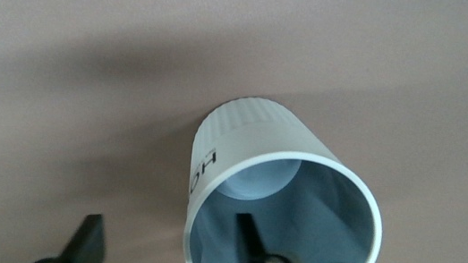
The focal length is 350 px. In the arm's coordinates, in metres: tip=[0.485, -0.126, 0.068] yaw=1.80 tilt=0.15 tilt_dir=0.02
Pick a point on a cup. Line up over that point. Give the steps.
Cup: pixel (263, 131)
Going straight down, the gripper lands at: (179, 161)
Offset right in the image ≈ 0.044 m
Offset up in the image ≈ 0.044 m
Image right, in the arm's axes = (cos(yaw), sin(yaw)) = (cos(1.80), sin(1.80)) = (-0.227, 0.974)
Image up, in the arm's axes = (-sin(yaw), cos(yaw)) = (-0.974, -0.227)
Move = offset right × image right + offset up × image up = 0.044 × (-0.227, 0.974) + 0.044 × (-0.974, -0.227) = (-0.053, 0.033) m
New position = tip + move = (0.485, -0.126) + (-0.053, 0.033) = (0.432, -0.093) m
Length of the move = √((-0.053)² + 0.033²) = 0.062 m
Already lined up (within 0.02 m)? 0.062 ≥ 0.02, so no
